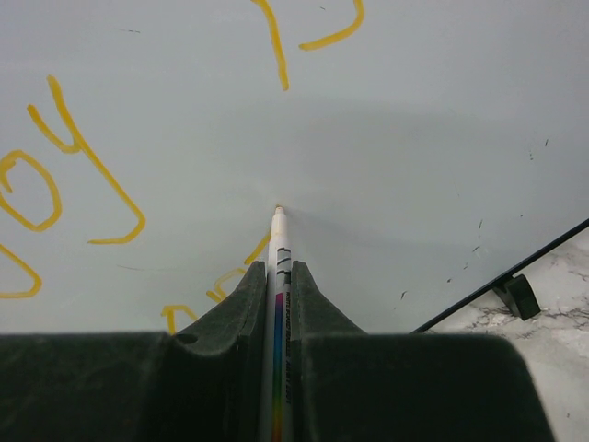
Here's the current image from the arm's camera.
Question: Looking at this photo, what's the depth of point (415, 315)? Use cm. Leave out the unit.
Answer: 24.0

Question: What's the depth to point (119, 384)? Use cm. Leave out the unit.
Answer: 3.3

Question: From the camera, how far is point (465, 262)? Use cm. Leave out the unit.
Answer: 22.5

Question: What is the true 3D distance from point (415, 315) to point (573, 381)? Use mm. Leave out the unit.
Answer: 108

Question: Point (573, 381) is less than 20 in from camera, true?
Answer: Yes.

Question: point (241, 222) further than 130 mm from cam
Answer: Yes.

